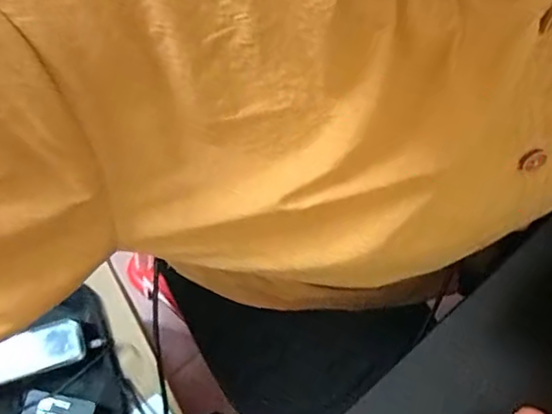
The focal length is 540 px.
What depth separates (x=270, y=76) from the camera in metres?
0.201

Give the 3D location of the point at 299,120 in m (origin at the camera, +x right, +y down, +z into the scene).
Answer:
(0.009, -0.035, 0.216)

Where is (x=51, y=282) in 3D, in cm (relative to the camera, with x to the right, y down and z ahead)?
(-10.9, 3.7, 25.9)

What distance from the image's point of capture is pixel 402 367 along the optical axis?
0.312m

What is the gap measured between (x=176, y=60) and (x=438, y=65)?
9.9 centimetres

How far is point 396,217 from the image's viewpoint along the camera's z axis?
24.4 cm

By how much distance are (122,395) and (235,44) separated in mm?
548

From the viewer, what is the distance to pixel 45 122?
0.185 metres

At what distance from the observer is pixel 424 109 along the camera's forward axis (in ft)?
0.713

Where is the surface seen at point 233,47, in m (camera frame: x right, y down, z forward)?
(-0.015, -0.057, 0.190)

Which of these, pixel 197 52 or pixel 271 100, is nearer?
pixel 197 52

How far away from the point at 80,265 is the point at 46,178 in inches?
2.65

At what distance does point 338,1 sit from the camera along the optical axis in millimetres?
179

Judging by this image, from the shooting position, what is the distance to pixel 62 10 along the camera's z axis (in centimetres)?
16.2

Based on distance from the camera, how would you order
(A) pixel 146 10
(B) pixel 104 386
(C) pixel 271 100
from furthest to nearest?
(B) pixel 104 386 > (C) pixel 271 100 > (A) pixel 146 10

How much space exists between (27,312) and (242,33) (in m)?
0.174

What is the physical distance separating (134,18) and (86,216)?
0.103m

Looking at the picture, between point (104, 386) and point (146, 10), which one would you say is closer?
point (146, 10)

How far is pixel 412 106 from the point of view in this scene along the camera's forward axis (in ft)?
0.710

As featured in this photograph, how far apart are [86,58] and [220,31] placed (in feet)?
0.153

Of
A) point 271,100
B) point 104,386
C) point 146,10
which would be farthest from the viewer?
point 104,386

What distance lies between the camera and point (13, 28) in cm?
15.9
